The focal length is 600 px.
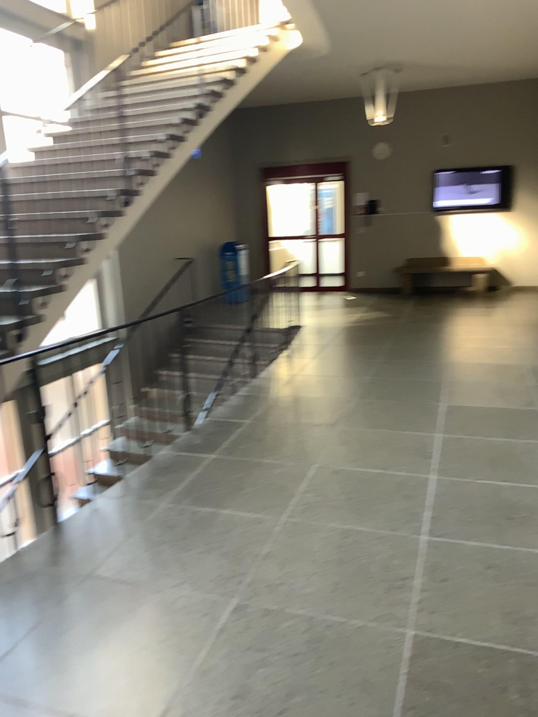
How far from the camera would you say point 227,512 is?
10.2 feet

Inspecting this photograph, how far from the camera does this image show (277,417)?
4.53m

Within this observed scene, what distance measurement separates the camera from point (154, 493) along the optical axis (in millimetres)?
3375

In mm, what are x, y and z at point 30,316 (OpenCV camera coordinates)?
(-1528, -255, 3807)

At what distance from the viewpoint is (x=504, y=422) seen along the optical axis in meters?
4.21

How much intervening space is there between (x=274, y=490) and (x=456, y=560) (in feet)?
3.60

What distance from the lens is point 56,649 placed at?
217 centimetres

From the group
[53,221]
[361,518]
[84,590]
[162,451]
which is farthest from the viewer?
[53,221]

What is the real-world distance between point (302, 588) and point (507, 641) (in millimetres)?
790

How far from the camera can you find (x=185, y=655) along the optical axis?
6.93 feet

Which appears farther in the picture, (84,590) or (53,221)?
(53,221)

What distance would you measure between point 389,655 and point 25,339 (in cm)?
281

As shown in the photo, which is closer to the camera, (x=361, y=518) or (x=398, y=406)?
(x=361, y=518)

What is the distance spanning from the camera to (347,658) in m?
2.07

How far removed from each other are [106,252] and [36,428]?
2089 mm

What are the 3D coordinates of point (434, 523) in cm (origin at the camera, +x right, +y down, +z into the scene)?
(80, 82, 291)

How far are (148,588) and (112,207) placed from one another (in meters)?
3.19

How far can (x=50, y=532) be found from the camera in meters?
2.99

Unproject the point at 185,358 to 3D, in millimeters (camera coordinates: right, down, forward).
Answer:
(-669, 17, 4684)

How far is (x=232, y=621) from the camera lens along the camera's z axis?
2.28 meters

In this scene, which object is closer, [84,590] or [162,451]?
[84,590]

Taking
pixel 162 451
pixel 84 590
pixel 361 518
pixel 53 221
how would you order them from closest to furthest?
1. pixel 84 590
2. pixel 361 518
3. pixel 162 451
4. pixel 53 221

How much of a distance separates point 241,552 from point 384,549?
0.65 metres
